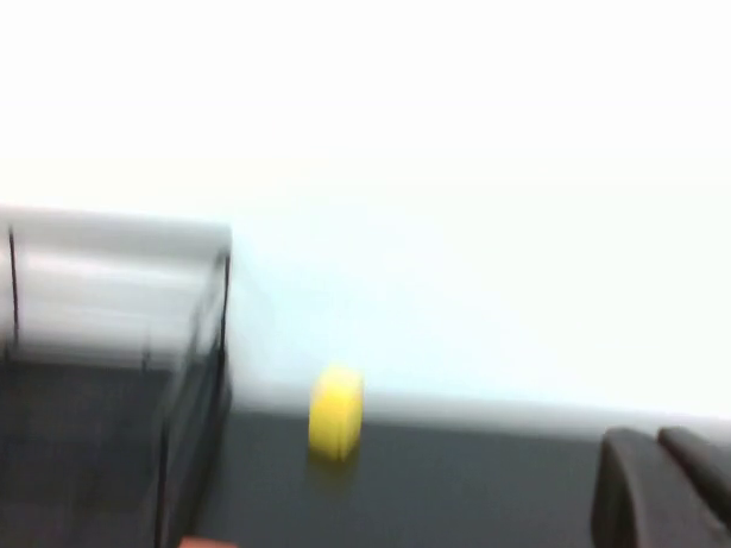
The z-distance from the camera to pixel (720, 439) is 27.2 inches.
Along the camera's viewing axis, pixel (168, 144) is 24.1 inches out.
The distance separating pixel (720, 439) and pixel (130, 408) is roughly 21.5 inches.
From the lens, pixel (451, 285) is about 25.4 inches away.
